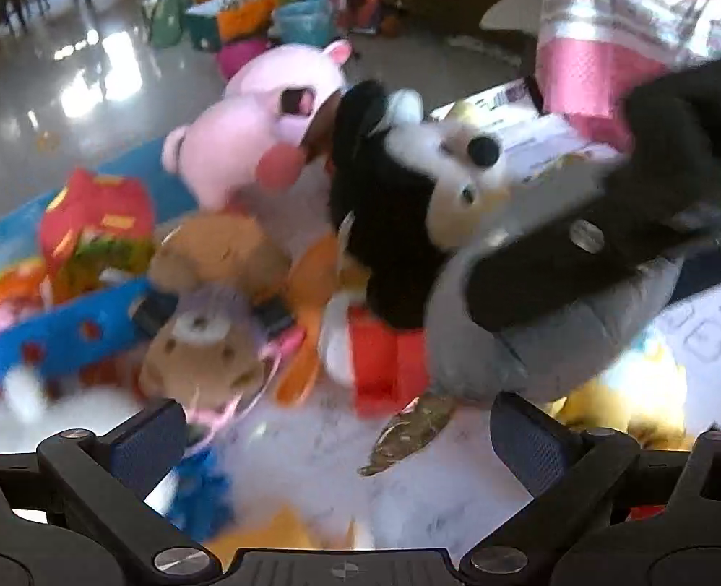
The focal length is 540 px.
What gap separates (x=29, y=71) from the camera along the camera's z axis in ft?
8.399

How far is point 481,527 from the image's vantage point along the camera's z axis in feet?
0.888

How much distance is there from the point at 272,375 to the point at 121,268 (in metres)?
0.134

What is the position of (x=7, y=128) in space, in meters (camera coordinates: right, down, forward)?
(-1.607, -0.739, 2.003)

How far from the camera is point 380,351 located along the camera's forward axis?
296 mm

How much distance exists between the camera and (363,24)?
209.3cm

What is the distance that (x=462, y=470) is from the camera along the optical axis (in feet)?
0.975

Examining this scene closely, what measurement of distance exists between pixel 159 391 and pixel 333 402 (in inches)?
4.56

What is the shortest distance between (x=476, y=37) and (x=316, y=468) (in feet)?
6.134

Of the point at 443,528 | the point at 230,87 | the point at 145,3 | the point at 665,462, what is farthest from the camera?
the point at 145,3

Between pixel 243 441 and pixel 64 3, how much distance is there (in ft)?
15.777

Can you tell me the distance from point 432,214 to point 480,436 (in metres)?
0.137

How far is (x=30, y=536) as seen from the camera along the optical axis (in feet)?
0.193

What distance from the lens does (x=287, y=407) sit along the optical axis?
1.104 feet

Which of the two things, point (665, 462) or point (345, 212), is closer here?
point (665, 462)

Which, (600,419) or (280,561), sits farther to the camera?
(600,419)

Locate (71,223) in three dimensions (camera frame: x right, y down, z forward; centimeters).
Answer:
(-20.4, -4.8, 34.2)

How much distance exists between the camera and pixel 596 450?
88mm

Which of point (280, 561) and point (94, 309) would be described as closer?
point (280, 561)

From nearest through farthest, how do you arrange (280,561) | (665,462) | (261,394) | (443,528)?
(280,561)
(665,462)
(443,528)
(261,394)

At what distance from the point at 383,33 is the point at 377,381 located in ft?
6.796

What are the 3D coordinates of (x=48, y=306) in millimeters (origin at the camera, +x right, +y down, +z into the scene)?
(-192, 10, 294)

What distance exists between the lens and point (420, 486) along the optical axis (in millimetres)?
293
